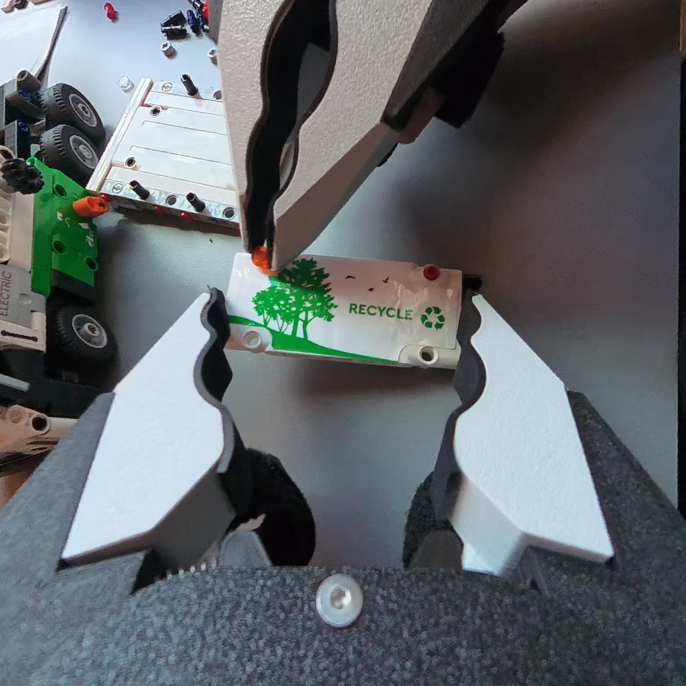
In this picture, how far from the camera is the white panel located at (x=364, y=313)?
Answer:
~14.1 cm
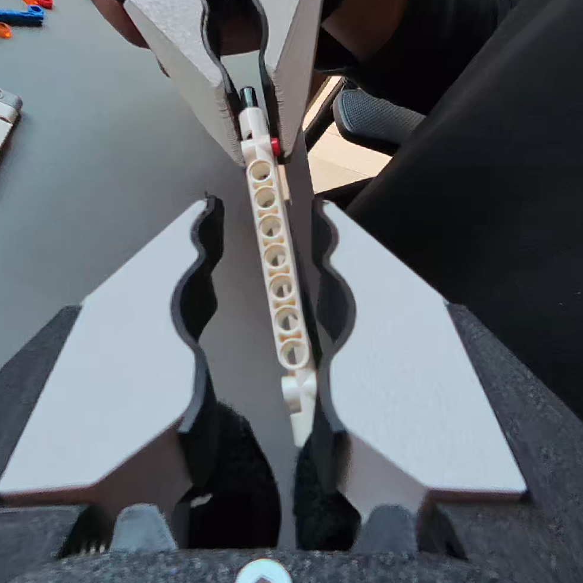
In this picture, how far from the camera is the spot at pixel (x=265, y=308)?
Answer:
~23.4 cm
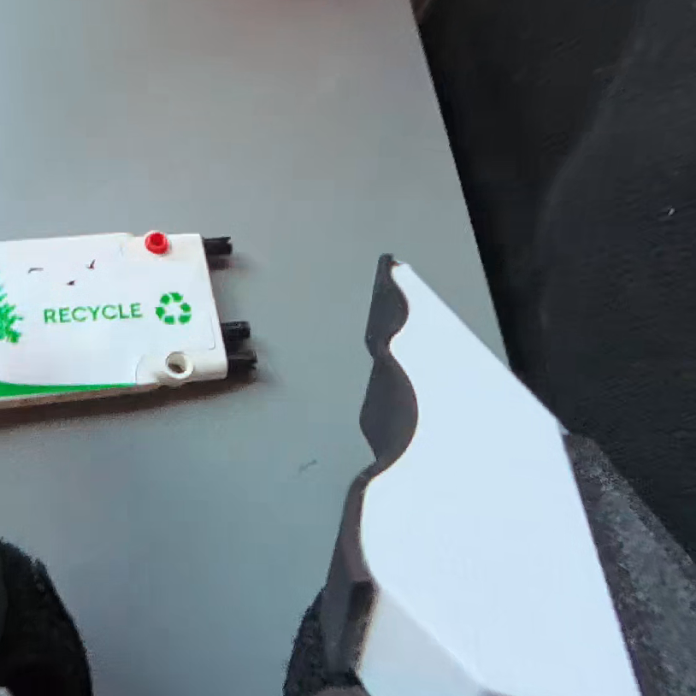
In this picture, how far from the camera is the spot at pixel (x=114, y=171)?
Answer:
~17.8 cm
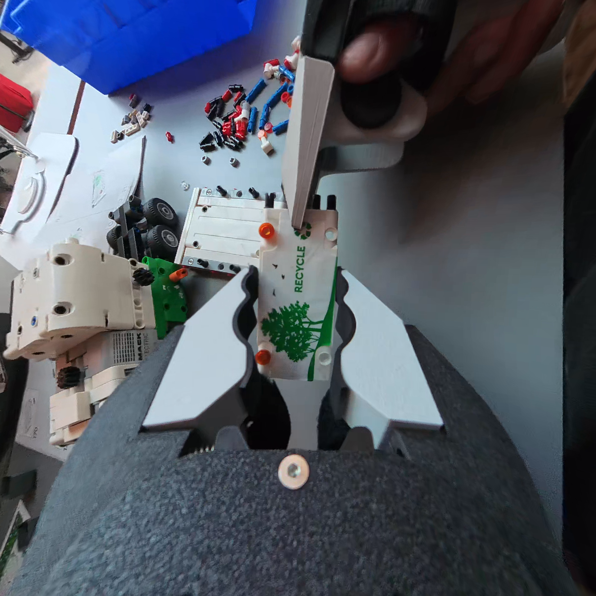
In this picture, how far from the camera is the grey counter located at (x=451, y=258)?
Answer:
~15.0 cm
